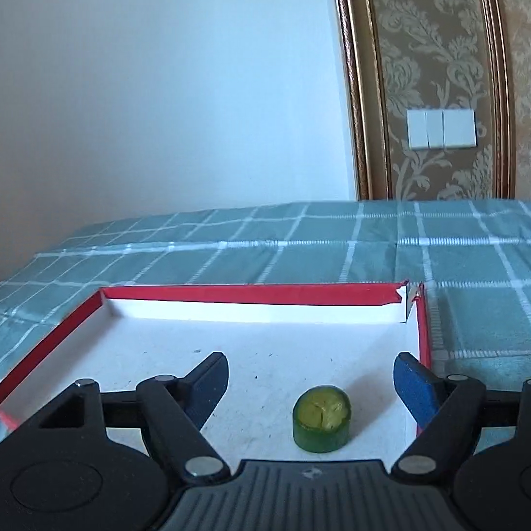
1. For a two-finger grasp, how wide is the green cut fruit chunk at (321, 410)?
Just about 3.0 centimetres.
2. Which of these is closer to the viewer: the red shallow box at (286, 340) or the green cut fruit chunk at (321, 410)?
The green cut fruit chunk, I think.
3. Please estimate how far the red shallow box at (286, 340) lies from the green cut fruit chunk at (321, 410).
About 11.1 centimetres, straight-line.
